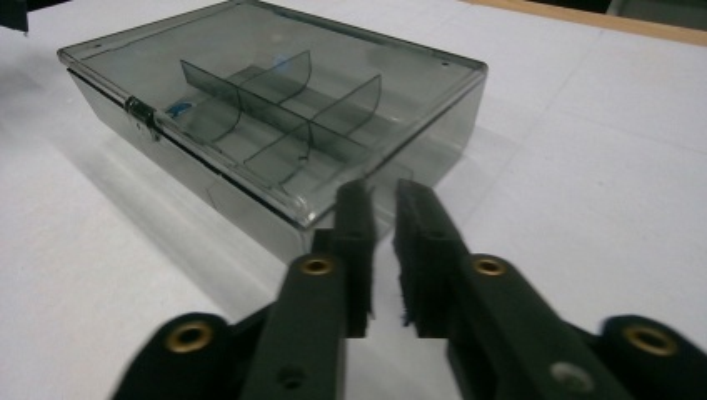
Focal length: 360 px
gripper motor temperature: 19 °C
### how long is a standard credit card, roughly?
about 85.6 mm

### Need depth of the spot at pixel column 509, row 50 from the camera. Round it.
29 cm

### Say the depth of the spot at pixel column 102, row 234. Round it.
17 cm

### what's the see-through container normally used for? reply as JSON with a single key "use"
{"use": "storing and sorting small items"}

### Depth estimate for the small metal latch seen at column 140, row 114, please. Round it.
15 cm

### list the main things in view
divided box, gripper fingers, white tabletop

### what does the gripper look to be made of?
black plastic with brass-coloured inserts

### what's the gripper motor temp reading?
19 °C

